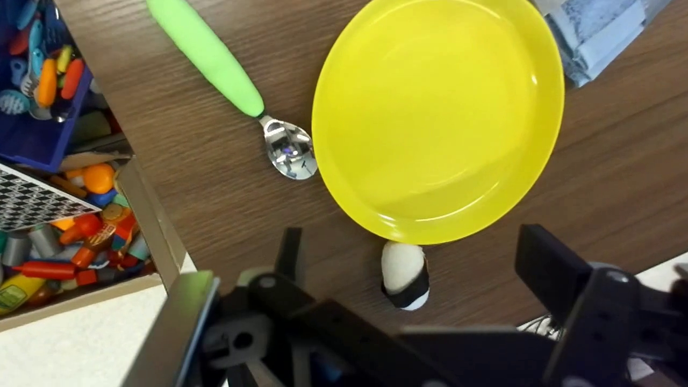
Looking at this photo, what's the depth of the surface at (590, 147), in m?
0.321m
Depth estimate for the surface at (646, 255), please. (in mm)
373mm
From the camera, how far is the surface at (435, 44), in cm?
26.2cm
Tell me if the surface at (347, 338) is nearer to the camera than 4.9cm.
no
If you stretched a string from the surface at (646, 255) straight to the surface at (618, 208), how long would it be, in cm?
6.7cm
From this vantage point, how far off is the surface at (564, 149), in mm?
316mm
